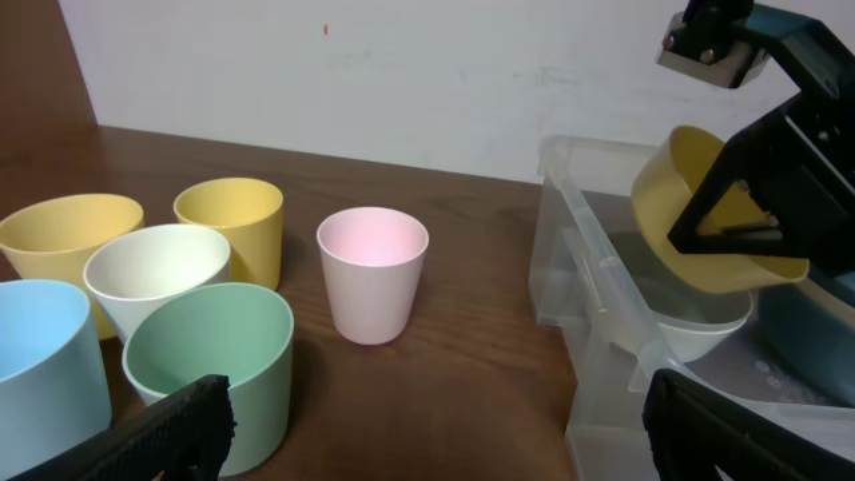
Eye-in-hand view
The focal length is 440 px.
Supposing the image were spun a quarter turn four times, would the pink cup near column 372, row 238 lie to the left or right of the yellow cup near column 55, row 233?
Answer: right
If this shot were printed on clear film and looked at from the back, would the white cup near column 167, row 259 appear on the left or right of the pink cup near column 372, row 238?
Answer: right
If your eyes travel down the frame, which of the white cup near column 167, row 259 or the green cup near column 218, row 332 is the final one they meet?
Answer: the green cup
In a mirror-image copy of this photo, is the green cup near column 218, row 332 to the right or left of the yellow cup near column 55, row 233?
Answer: left
